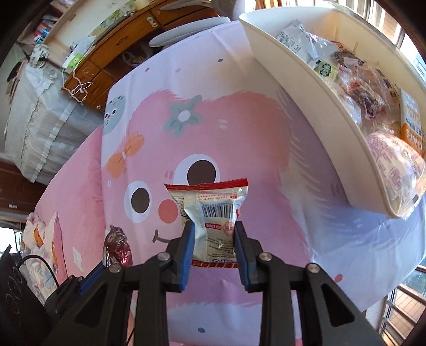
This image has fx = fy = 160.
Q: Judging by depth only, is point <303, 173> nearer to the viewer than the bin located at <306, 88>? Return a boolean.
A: False
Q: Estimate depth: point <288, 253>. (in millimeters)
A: About 165 millimeters
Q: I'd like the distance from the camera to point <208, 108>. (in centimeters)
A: About 23.0 centimeters
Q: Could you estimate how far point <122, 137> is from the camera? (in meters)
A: About 0.289 meters
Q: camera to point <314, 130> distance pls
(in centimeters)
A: About 17.5 centimeters
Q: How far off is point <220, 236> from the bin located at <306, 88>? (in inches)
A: About 6.7 inches
